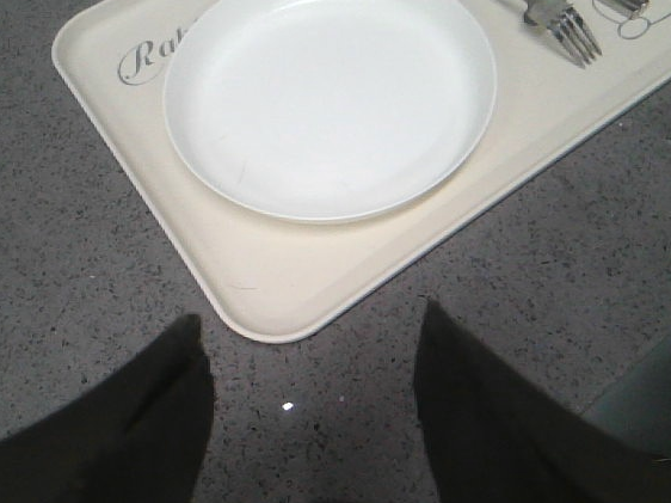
Which has the lower depth value, pixel (586, 307) or pixel (344, 112)? Pixel (586, 307)
Which has the lower depth value, pixel (276, 325) or pixel (143, 60)? Pixel (276, 325)
Which has the lower depth value, pixel (112, 142) or pixel (197, 343)? Pixel (197, 343)
What is the depth value of pixel (614, 134) (mm)? About 312 mm
What distance separates pixel (112, 142) from pixel (586, 307) (mm)? About 257 mm
how far apart pixel (276, 325) and pixel (143, 60)
Measure in mm. About 199 mm
